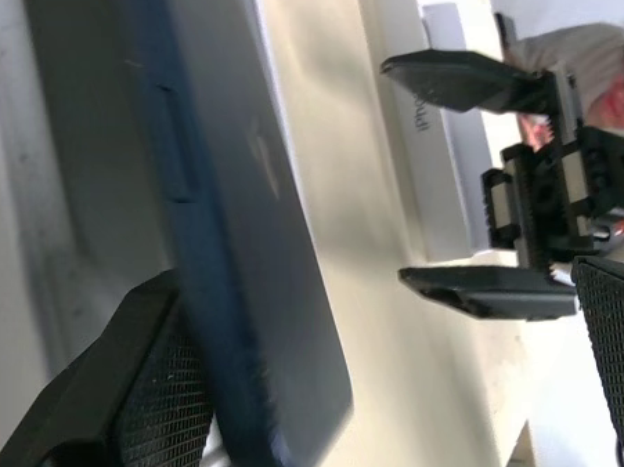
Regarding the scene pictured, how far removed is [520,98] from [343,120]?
0.08m

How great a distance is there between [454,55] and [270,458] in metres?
0.18

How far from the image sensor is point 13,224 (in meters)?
0.12

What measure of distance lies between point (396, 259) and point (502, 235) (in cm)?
6.6

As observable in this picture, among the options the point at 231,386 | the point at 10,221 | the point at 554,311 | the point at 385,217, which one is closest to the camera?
the point at 231,386

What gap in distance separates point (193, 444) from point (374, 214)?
201 mm

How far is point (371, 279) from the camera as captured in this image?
255 millimetres

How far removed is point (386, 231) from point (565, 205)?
0.312 feet

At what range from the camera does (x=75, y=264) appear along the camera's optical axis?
0.401ft

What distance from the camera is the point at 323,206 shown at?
234 mm

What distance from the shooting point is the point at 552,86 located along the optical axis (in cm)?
21.9

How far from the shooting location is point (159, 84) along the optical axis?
2.95 inches

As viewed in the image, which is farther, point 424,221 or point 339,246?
point 424,221

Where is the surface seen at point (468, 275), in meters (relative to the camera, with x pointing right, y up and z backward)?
(0.053, -0.014, -0.181)

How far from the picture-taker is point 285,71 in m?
0.23

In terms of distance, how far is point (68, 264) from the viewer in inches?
4.78

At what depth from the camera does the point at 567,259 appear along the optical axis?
0.22m

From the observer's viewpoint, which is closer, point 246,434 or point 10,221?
point 246,434

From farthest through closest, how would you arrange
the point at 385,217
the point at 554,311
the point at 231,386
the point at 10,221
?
the point at 385,217 → the point at 554,311 → the point at 10,221 → the point at 231,386

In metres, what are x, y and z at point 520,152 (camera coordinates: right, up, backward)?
(0.093, 0.036, -0.233)

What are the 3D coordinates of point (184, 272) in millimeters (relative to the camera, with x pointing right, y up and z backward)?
(-16, -5, -72)

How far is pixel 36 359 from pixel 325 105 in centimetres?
17.5
